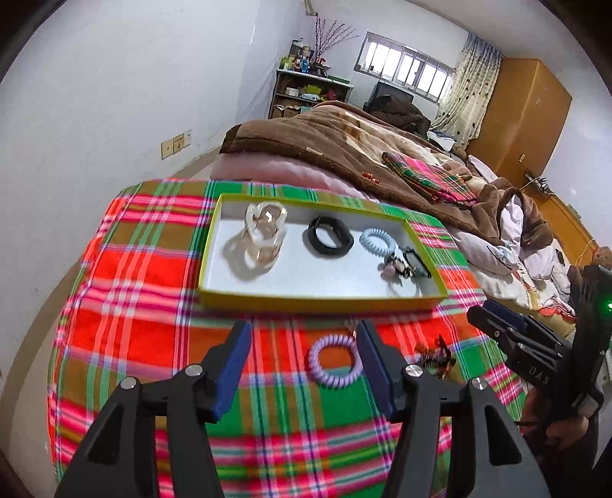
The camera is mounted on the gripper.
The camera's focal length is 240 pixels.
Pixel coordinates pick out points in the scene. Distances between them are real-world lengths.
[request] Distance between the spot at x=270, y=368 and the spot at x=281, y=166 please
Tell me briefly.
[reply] Best guess: 16.6 in.
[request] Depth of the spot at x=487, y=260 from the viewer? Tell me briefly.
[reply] Depth: 21.5 in.
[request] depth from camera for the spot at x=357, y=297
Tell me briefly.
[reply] Approximately 8.4 in.
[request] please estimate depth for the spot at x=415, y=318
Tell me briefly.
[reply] Close to 10.0 in.
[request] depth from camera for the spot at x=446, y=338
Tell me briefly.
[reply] Maybe 9.5 in.
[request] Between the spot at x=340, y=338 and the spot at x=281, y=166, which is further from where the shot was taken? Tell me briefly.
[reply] My answer is the spot at x=281, y=166.
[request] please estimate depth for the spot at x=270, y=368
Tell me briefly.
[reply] Approximately 7.2 in.
